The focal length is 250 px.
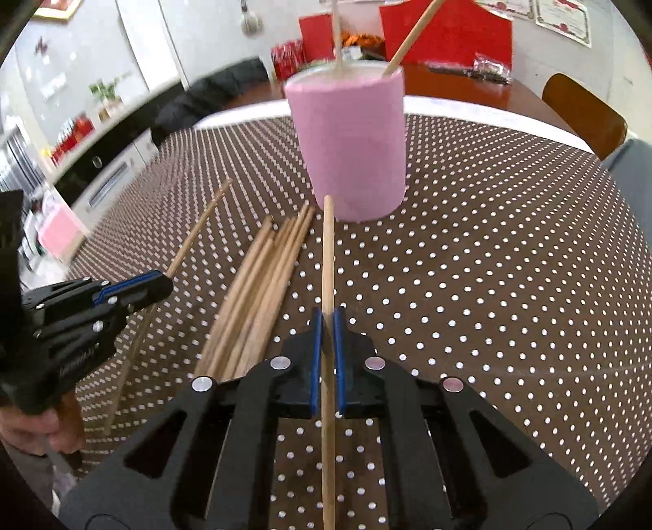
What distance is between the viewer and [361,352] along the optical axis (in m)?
0.084

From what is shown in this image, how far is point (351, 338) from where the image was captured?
0.302 ft

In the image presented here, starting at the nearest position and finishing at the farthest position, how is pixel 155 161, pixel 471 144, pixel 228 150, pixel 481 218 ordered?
pixel 481 218 → pixel 471 144 → pixel 228 150 → pixel 155 161

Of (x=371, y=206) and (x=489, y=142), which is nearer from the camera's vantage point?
(x=371, y=206)

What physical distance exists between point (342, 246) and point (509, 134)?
0.963 feet

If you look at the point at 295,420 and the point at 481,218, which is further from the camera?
the point at 481,218

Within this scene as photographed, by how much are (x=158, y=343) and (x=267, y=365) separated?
5.91 inches

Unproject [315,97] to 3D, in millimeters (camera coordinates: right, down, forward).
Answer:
(-7, -88, 125)

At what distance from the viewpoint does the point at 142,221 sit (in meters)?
0.275

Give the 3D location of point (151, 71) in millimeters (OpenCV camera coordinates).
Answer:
(-1050, -1077, 924)

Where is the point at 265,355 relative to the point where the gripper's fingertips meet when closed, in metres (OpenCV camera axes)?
(-0.040, 0.028, 0.016)

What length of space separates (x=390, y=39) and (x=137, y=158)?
1.177 metres

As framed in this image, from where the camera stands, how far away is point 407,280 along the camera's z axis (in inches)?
6.17

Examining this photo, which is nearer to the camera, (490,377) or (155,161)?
(490,377)

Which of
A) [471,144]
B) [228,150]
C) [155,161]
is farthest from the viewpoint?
[155,161]

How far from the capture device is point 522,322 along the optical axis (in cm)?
11.9

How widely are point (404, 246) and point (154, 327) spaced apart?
213 mm

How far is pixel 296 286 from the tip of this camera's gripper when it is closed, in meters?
0.049

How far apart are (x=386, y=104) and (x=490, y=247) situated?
12.4 centimetres

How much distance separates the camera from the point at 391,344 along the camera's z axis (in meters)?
0.134

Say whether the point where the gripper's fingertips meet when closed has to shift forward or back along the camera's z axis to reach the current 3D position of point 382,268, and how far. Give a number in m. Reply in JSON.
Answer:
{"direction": "forward", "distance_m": 0.037}

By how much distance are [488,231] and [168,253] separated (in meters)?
0.294

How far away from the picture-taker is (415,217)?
19.0 centimetres

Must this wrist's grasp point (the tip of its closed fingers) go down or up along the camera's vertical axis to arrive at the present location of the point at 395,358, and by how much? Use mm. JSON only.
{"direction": "down", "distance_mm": 23}

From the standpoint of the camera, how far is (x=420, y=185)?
8.31 inches

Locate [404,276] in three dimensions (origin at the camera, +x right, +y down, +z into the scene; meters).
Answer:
(0.051, 0.016, 0.159)

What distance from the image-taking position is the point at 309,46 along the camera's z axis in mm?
664
